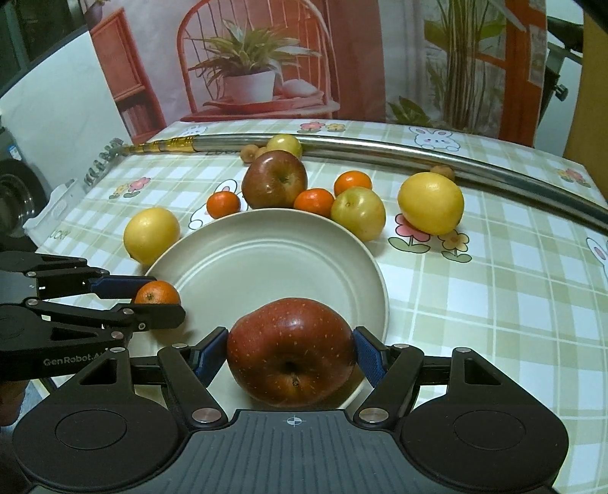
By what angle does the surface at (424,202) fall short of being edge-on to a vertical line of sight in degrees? 40
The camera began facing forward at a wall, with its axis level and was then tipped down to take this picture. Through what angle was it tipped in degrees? 45
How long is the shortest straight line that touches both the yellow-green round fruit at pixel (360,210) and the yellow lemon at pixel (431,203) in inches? 0.8
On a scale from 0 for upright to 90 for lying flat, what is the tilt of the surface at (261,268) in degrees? 86
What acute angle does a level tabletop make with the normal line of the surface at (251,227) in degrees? 43
